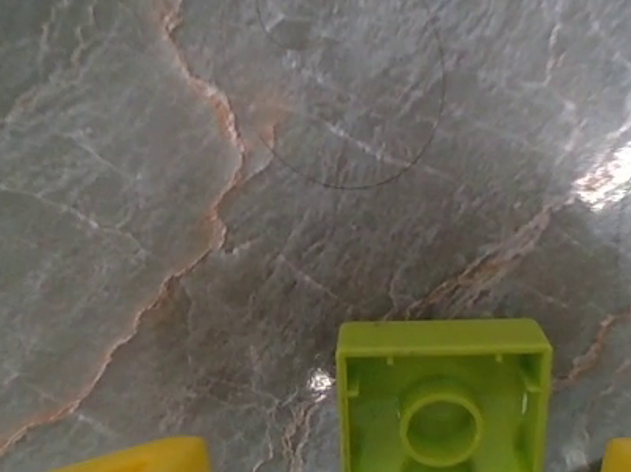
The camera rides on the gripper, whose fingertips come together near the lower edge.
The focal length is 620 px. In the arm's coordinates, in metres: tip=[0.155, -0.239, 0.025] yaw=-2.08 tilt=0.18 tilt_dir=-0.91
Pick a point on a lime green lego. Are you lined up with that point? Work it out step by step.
Lime green lego: pixel (441, 441)
Going straight down, the gripper lands at: (402, 447)
Error right in the image: about 0.005 m
Error up in the image: about 0.001 m
Image right, in the arm's axes = (cos(yaw), sin(yaw)) = (cos(-2.08), sin(-2.08)) = (-0.487, -0.873)
Image up, in the arm's axes = (-sin(yaw), cos(yaw)) = (0.873, -0.487)
Move = error right * image right + error up * image up = 0.005 * (-0.487, -0.873) + 0.001 * (0.873, -0.487) = (-0.002, -0.005) m
Goal = tip + move = (0.155, -0.239) + (-0.002, -0.005) = (0.153, -0.244) m
Distance to move = sqrt((-0.002)^2 + (-0.005)^2) = 0.005 m
Lined up (within 0.02 m)? 0.005 < 0.02, so yes
